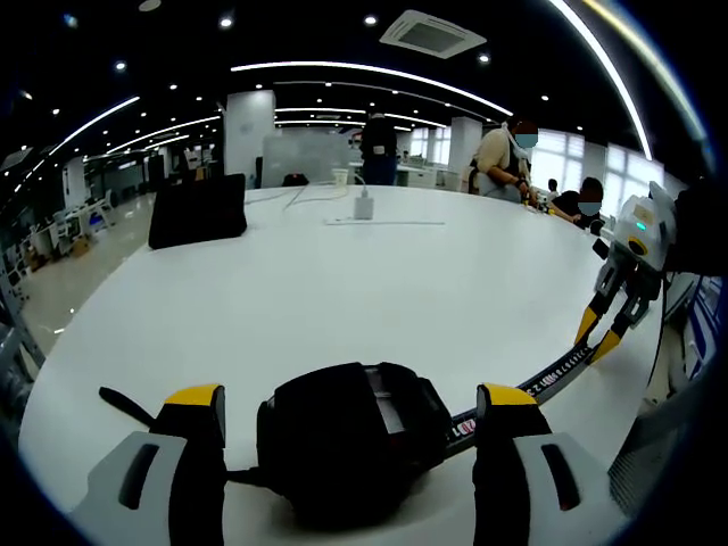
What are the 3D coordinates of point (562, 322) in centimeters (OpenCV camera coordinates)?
(28.7, 6.4, 24.4)

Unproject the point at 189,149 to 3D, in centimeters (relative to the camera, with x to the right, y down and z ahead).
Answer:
(-403.9, -305.0, 410.6)

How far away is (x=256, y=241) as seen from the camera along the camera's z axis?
429 millimetres

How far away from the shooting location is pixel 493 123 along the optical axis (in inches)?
194.68

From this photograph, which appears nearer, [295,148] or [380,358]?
[380,358]

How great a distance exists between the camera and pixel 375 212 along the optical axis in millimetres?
661

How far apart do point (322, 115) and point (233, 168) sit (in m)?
2.758

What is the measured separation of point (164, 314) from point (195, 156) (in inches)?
240.74

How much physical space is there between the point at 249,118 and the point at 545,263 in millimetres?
5662

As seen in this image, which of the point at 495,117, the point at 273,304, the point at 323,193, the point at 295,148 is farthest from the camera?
the point at 495,117

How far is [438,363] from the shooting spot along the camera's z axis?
200mm

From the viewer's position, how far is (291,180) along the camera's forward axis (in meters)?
1.098

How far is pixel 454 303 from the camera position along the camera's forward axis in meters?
0.284

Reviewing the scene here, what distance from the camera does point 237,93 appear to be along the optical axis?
11.878ft

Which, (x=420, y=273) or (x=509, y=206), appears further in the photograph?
(x=509, y=206)

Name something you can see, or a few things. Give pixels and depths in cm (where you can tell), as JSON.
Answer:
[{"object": "case", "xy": [347, 439]}, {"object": "black strap", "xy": [546, 375], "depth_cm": 15.6}]

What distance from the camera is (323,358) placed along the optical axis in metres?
0.200

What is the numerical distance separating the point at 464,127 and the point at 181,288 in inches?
276.08
